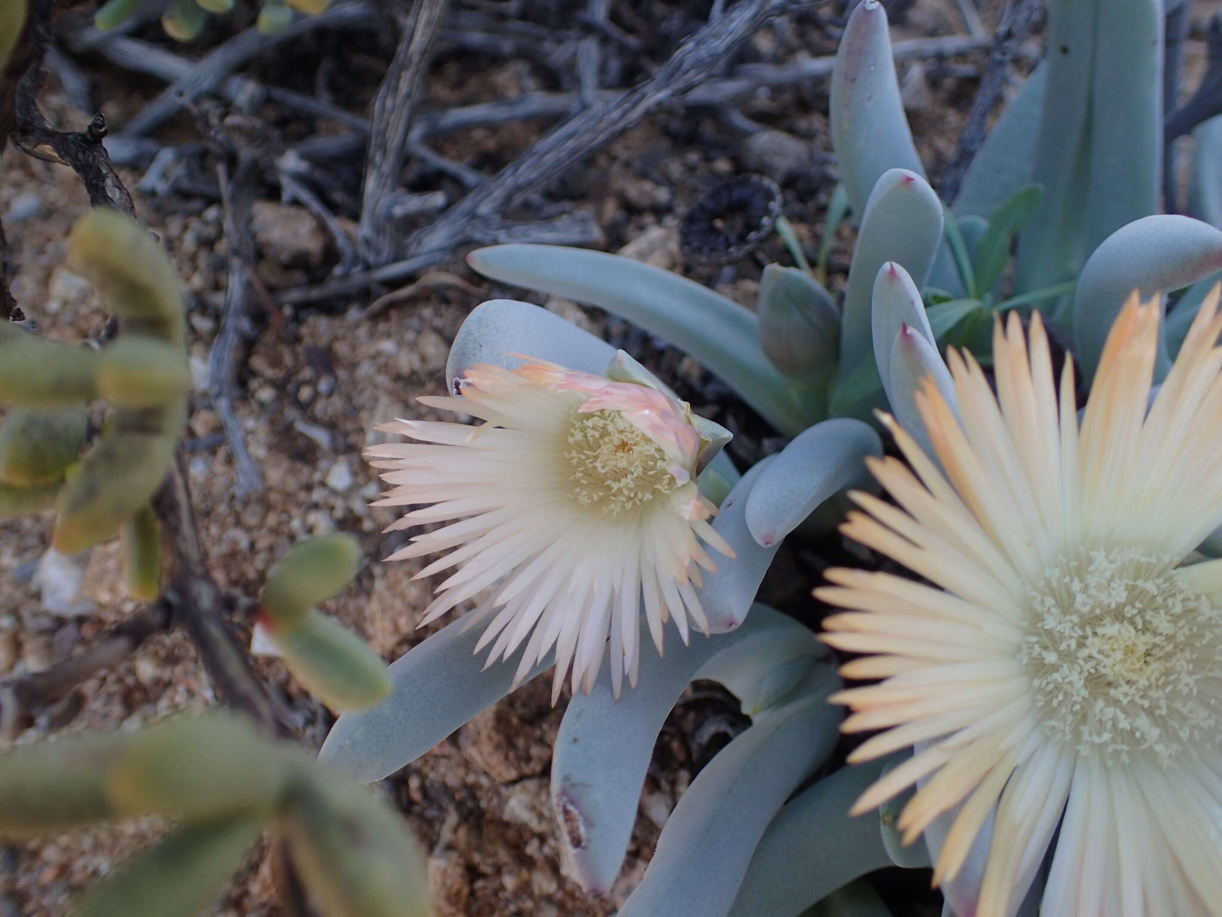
The estimated width of the pale yellow flower located at [558, 515] is 0.05 metres.
The estimated depth of the pale yellow flower located at [558, 515] from the camera is 0.16 metres.
Looking through the camera, the gray-green succulent leaf located at [808, 476] is about 0.15 metres away.
Side to side, the width of the thick succulent leaf located at [655, 313] is about 0.01 metres.
The length of the dark dried stick located at [235, 317] is about 0.07 metres.
